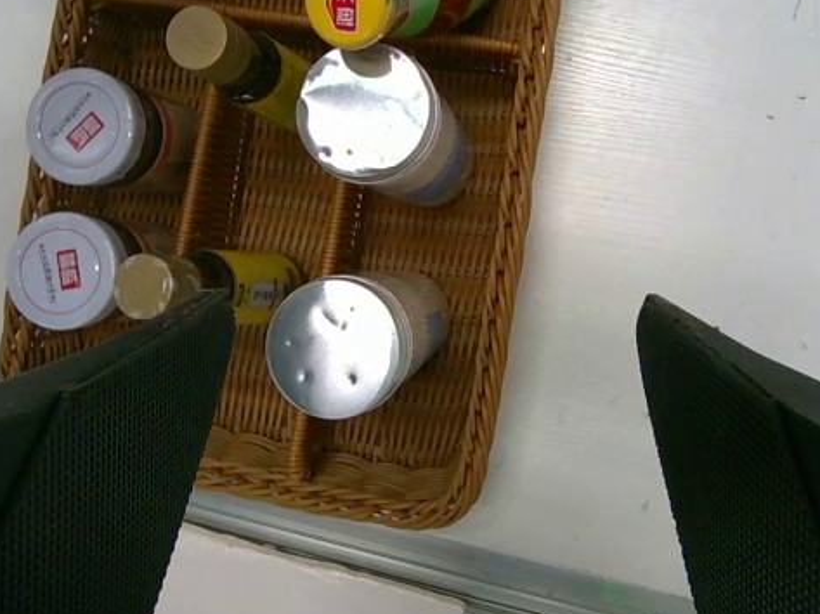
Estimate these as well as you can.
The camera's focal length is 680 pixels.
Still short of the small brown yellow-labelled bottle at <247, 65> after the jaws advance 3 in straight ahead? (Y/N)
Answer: Y.
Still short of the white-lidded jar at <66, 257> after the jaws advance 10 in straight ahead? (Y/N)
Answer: N.
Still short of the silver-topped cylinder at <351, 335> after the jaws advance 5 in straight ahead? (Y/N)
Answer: N.
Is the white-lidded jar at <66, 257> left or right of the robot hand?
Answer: Left.
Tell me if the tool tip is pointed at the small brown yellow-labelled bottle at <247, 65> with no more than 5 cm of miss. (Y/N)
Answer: N.
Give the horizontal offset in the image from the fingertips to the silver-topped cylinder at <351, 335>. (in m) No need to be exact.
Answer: Left: 0.04 m.
